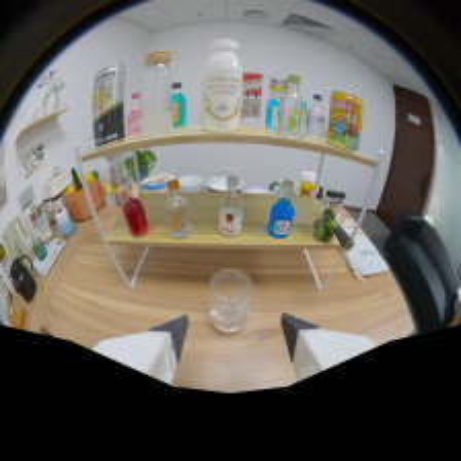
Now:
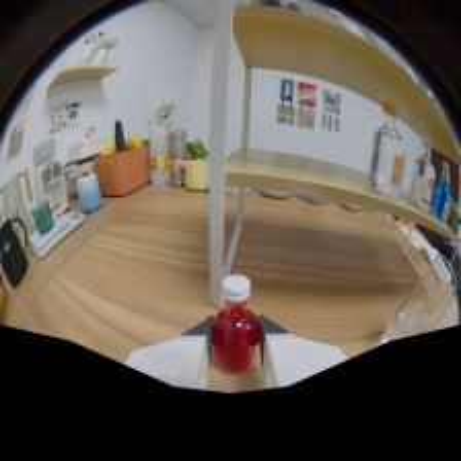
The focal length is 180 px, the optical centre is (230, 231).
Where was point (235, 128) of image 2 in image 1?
hidden
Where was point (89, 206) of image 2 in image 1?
[66, 233]
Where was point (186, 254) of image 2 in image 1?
[121, 261]
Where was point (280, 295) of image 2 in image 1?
[163, 281]
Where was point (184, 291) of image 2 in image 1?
[119, 281]
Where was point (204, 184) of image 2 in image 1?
hidden
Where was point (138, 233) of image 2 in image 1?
[98, 250]
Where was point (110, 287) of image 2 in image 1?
[87, 284]
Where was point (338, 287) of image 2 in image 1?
[202, 276]
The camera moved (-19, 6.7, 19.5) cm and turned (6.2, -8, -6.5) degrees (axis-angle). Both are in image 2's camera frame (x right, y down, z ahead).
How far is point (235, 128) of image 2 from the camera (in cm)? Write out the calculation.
Match in image 1: hidden, so can't triangulate
Depth by eye ≈ 166.5 cm
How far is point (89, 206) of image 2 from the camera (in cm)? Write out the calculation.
Match in image 1: (66, 233)
Lens distortion: too large to triangulate
Depth by eye ≈ 39.9 cm
